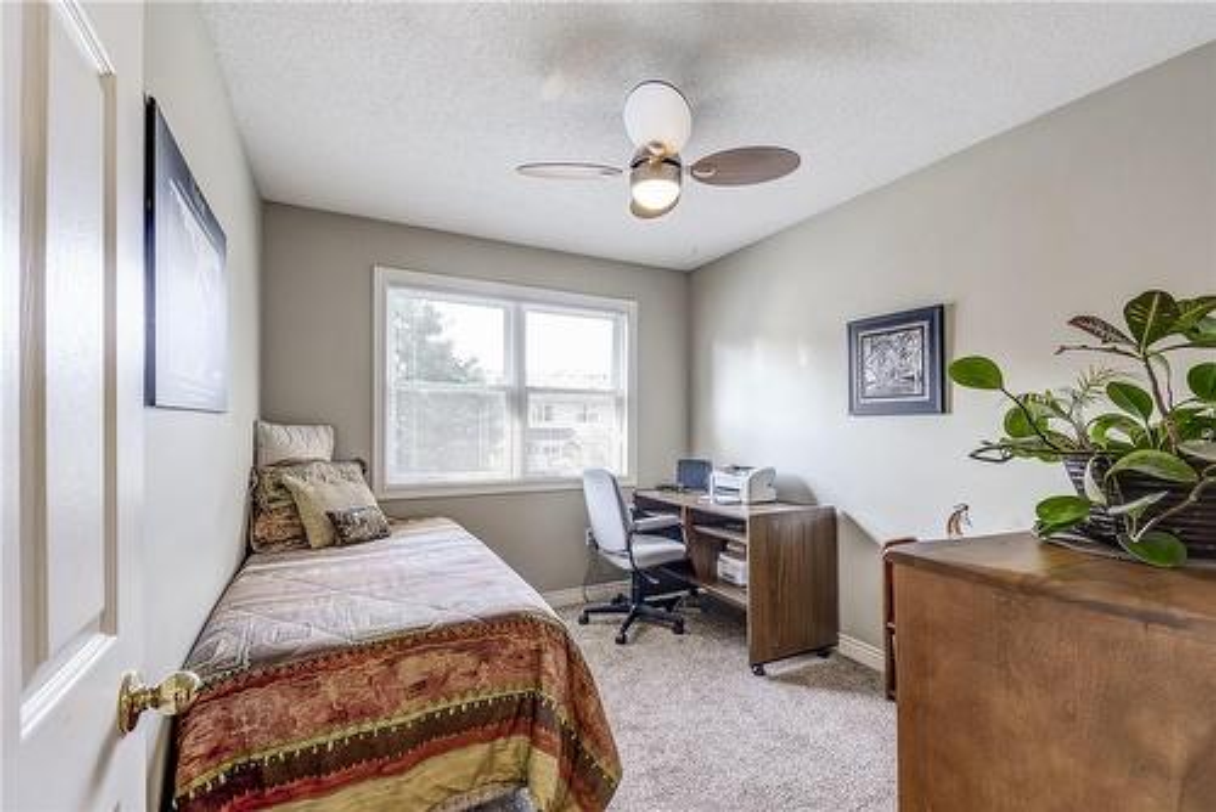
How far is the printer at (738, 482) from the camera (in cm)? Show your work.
Edges: (708, 483), (776, 486)
Real size ≈ 39.3 cm
Apparent size = sqrt((776 - 708)^2 + (486 - 483)^2) = 68 px
Focal length ≈ 550 px
Distance from the camera = focal length * real size / apparent size = 550 * 39.3 / 68 = 317.9 cm
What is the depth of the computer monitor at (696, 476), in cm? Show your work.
Edges: (676, 471), (712, 471)
Real size ≈ 24.9 cm
Apparent size = 712 - 676 = 36 px
Distance from the camera = focal length * real size / apparent size = 550 * 24.9 / 36 = 380.4 cm
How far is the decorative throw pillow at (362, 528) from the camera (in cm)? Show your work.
Edges: (333, 530), (389, 522)
Real size ≈ 26.9 cm
Apparent size = sqrt((389 - 333)^2 + (530 - 522)^2) = 57 px
Distance from the camera = focal length * real size / apparent size = 550 * 26.9 / 57 = 259.6 cm
